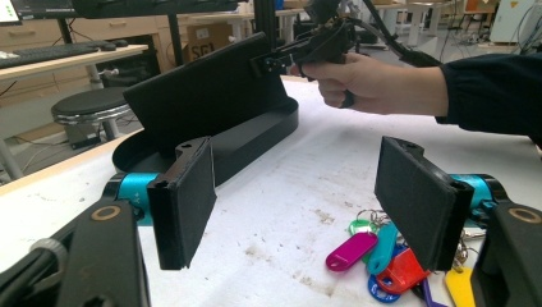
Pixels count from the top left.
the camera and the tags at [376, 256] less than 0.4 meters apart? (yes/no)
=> yes
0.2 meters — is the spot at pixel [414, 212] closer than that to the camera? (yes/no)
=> yes
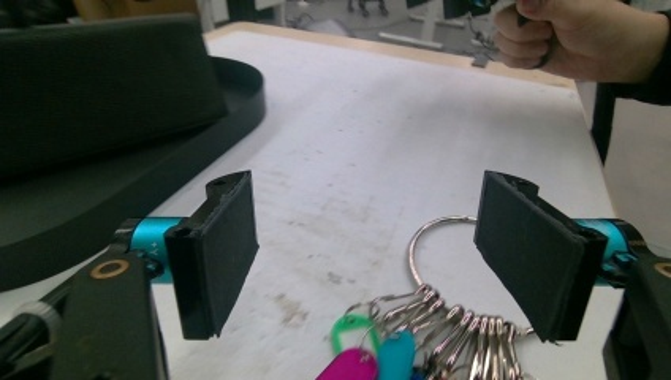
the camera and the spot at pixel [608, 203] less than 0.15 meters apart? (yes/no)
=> no
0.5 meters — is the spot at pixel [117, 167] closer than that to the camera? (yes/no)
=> yes
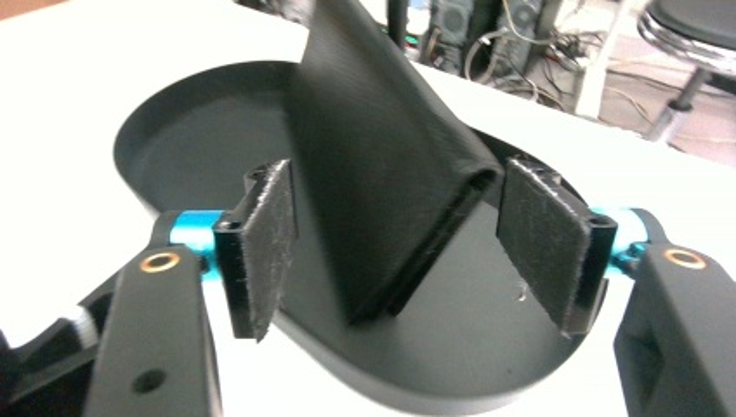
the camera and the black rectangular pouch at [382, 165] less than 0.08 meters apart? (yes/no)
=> no
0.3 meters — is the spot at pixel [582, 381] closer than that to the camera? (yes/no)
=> yes
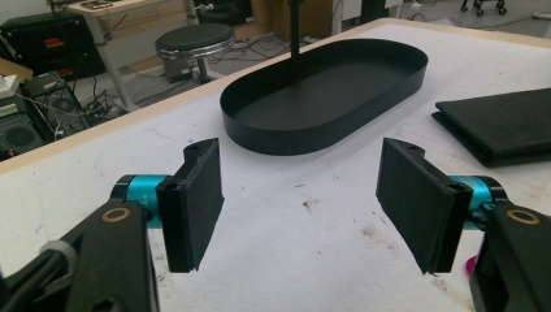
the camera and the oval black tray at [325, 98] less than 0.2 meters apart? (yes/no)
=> no
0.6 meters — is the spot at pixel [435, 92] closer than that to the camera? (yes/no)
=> yes
